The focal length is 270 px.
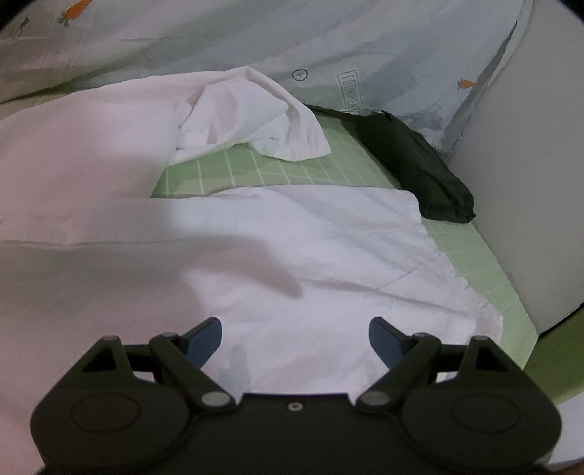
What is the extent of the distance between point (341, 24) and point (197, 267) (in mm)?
452

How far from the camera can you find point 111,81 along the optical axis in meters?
0.305

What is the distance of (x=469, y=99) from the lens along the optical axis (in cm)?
51.7

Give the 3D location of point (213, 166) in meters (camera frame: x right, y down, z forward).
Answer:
(-0.102, -0.105, 0.306)

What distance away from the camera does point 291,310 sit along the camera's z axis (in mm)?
236

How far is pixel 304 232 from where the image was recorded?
0.294 metres

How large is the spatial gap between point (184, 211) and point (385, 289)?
0.749 feet

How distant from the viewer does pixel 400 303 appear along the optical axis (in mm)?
284

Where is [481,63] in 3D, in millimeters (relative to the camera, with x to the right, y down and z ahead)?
(460, -474, 427)

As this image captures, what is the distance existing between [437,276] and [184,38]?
0.537 m

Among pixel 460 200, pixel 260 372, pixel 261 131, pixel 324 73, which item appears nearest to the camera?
pixel 260 372

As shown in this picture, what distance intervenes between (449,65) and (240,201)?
22.73 inches

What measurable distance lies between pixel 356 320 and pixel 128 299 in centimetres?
20.6

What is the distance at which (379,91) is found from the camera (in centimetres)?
48.0

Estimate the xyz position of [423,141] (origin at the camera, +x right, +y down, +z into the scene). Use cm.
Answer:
(31.4, -27.8, 58.0)

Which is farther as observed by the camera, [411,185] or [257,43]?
[411,185]

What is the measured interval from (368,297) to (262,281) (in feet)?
0.363

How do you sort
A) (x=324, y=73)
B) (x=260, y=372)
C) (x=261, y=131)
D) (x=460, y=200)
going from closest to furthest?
(x=260, y=372)
(x=261, y=131)
(x=324, y=73)
(x=460, y=200)

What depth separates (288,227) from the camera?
29.0 centimetres

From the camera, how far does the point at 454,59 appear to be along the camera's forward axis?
42.2 centimetres

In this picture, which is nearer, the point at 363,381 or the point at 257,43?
the point at 363,381

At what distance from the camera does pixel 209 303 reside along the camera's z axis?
213mm

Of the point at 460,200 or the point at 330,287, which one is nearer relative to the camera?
the point at 330,287
